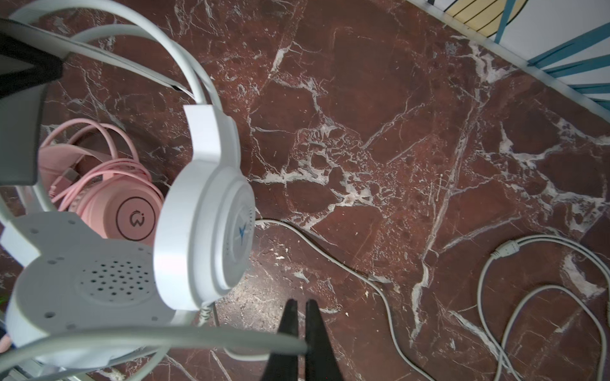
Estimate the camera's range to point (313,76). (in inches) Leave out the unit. 12.4
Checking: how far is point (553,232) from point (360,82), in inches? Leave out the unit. 13.1
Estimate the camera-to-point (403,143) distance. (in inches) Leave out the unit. 12.4
